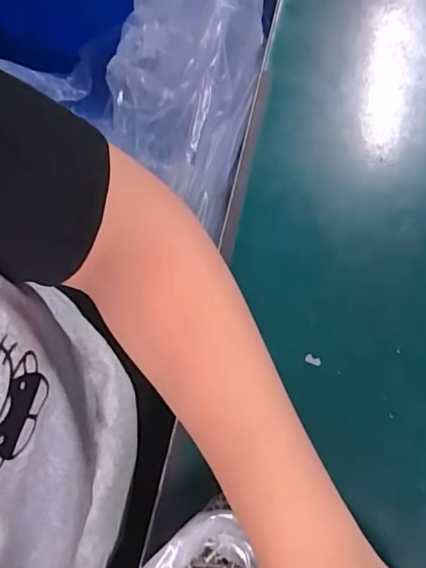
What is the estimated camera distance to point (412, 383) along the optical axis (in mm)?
319

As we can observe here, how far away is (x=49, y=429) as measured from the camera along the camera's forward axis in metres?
0.296

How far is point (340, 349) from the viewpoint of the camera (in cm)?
33.0

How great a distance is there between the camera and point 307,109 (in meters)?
0.402

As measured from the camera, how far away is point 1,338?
239 millimetres

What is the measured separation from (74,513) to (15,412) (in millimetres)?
126

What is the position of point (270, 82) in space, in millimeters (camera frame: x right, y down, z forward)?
(53, -178, 405)

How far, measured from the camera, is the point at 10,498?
10.51 inches

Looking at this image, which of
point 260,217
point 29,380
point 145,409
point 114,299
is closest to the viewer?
point 29,380

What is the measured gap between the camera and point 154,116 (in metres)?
0.451

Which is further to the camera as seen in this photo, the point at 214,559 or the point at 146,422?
the point at 146,422

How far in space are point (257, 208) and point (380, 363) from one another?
147 mm

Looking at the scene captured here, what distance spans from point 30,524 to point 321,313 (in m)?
0.220

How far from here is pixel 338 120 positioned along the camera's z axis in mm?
390

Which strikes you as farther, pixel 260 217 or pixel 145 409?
pixel 145 409

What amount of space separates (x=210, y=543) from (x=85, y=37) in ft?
3.791

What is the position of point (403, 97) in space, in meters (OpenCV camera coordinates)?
(0.165, -0.161, 0.383)

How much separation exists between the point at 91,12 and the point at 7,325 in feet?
3.389

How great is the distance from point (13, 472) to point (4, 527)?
0.093 ft

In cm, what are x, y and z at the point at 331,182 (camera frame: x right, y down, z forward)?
(9.8, -8.3, 37.2)

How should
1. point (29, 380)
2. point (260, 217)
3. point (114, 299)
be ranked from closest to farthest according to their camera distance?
point (29, 380)
point (114, 299)
point (260, 217)

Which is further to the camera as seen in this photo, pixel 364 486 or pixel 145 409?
pixel 145 409

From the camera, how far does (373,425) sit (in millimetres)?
312
